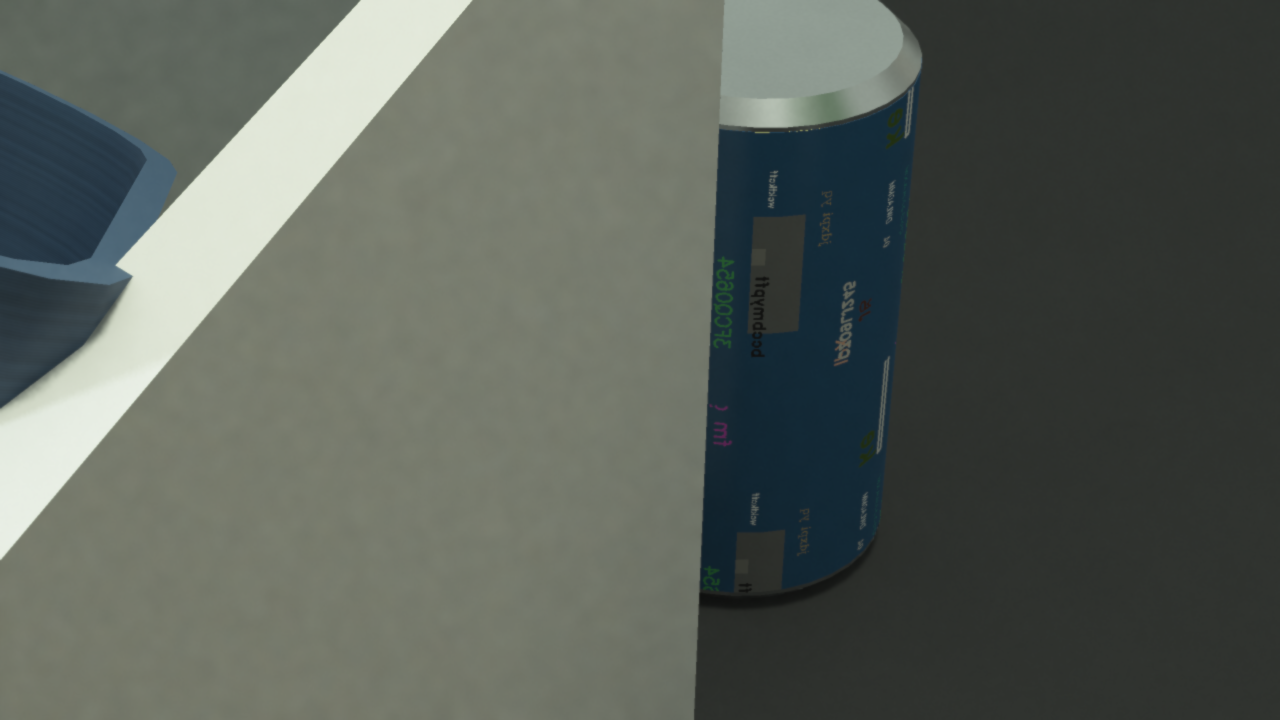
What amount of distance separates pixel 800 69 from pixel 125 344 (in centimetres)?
27.7

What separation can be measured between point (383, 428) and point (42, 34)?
18.3 cm

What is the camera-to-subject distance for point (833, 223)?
501 mm

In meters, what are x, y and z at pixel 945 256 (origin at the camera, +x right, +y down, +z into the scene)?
(0.080, -0.027, 0.674)

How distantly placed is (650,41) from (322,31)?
3.01 inches

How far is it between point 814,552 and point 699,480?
8.5 cm

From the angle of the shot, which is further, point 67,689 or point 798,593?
point 798,593

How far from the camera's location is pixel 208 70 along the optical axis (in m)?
0.44

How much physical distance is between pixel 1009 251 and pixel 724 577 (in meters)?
0.17

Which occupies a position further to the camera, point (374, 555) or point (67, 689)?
point (374, 555)

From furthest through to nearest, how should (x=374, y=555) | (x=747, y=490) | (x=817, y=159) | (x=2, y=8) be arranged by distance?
(x=747, y=490) > (x=817, y=159) > (x=2, y=8) > (x=374, y=555)

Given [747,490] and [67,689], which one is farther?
[747,490]

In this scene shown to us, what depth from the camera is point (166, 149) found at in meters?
0.45

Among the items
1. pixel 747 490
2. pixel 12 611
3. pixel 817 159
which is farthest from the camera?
pixel 747 490

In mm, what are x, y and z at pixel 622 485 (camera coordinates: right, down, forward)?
(-3, 20, 413)

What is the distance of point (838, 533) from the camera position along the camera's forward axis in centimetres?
54.9

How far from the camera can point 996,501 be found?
58.6 cm

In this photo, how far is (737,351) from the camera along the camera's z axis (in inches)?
20.23

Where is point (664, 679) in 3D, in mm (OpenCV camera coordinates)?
(5, 59, 472)

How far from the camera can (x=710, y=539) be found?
1.775 feet

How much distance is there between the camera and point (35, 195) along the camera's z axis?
0.37 meters

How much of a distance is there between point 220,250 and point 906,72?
0.27 meters

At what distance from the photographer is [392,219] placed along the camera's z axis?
0.936ft
